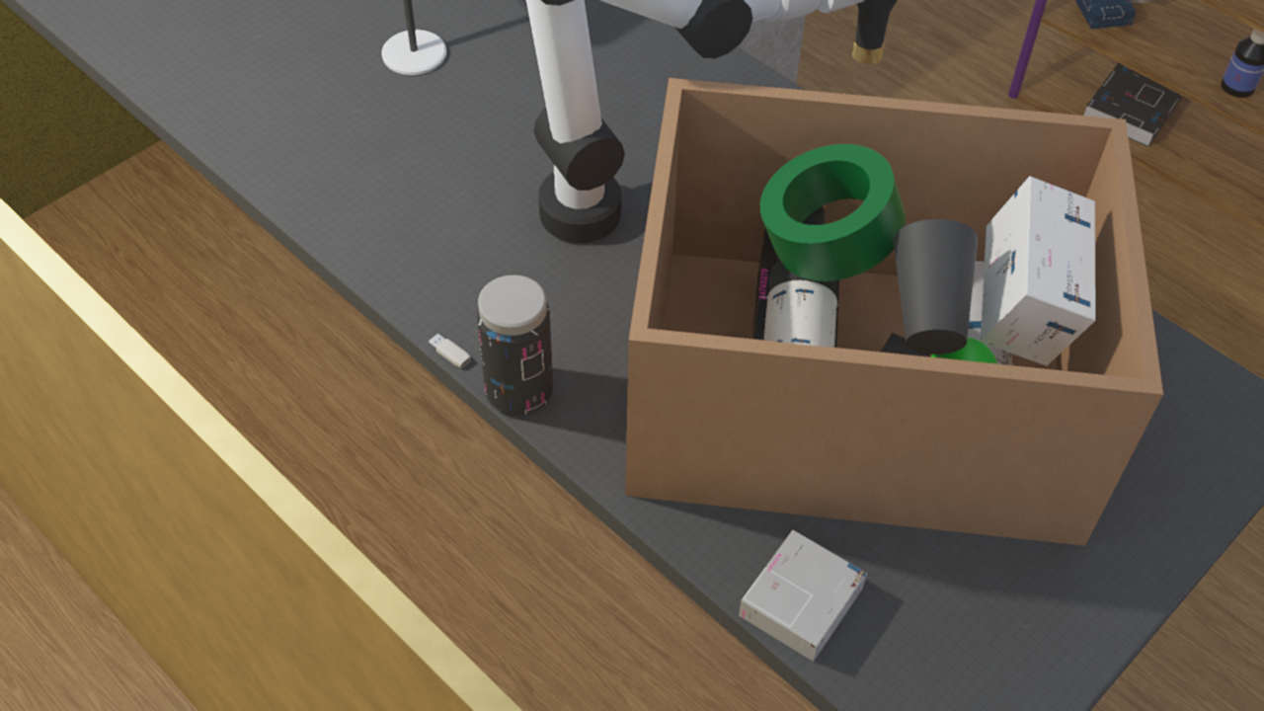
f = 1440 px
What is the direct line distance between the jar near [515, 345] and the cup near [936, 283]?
0.36 m
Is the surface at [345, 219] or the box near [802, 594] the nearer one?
the box near [802, 594]
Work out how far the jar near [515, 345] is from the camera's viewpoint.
1.23 m
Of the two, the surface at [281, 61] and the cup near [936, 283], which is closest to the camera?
the cup near [936, 283]
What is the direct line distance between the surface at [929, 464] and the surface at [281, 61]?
0.88 m
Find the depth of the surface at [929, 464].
1.17 m
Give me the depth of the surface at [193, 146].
1.52 m
